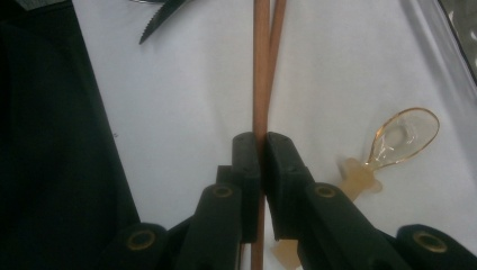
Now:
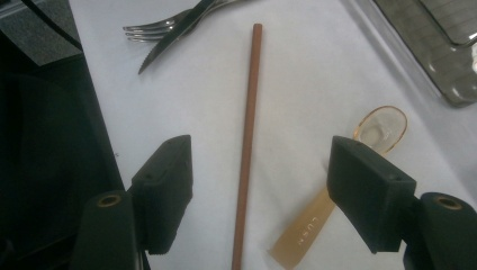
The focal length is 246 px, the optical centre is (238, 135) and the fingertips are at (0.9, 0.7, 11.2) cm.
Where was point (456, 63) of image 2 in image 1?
out of view
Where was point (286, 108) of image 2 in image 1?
[304, 97]
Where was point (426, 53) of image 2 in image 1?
[474, 45]
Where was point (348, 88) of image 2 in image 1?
[377, 80]
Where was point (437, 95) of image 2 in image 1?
[474, 94]
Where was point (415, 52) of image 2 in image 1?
[462, 42]
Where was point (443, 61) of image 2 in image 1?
out of view
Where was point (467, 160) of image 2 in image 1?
out of view
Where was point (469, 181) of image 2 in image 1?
out of view
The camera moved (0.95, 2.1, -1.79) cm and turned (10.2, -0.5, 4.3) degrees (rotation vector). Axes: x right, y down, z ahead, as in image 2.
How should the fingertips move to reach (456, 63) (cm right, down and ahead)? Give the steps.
Match in image 1: out of view, so can't triangulate
Depth ≈ 16.1 cm
Right of the camera ≈ 14.5 cm
Down from the camera ≈ -4.7 cm
From the fingertips = (right, down, depth) - fingertips = (14.5, -4.7, 16.1) - (0.9, 0.7, 11.2) = (13.6, -5.4, 4.9) cm
Would the fingertips close on that exact spot? no
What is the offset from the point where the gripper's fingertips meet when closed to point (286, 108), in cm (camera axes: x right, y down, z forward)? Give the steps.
Match in image 1: (304, 97)
Lens distortion: small
Without the rotation = (304, 97) rotated by (-10.2, 0.5, -4.3) degrees = (304, 136)
Shift in y = 136 - 108 = 28 px
Pixels from centre = 136 - 135 = 1 px
Depth = (focal length · move down - pixels from centre · move ahead) / shift = (246 · 2.1 - 1 · (-1.79)) / 28 = (516.6 - (-1.79)) / 28 = 518.39 / 28 = 18.5 cm
Right of the camera = (x - centre x) · depth / focal length = (286 - 238) · 18.5 / 246 = 3.6 cm
Down from the camera = (y - centre y) · depth / focal length = (108 - 135) · 18.5 / 246 = -2.0 cm
From the fingertips = (right, down, depth) - fingertips = (3.6, -2.0, 18.5) - (0.9, 0.7, 11.2) = (2.7, -2.7, 7.3) cm
Would the fingertips close on that exact spot? no
